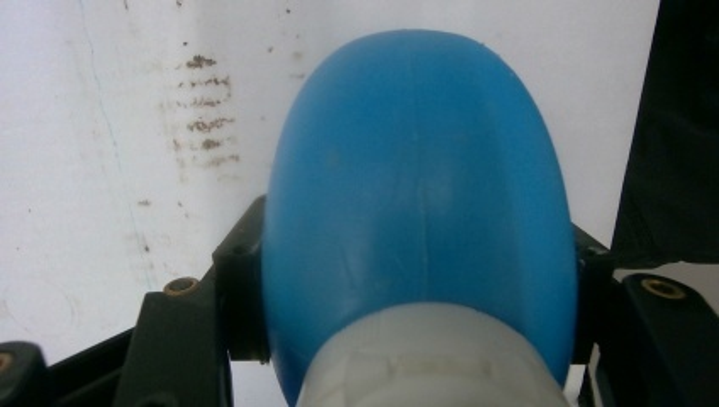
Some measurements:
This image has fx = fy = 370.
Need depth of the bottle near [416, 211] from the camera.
6.8 centimeters
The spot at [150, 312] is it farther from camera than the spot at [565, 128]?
no
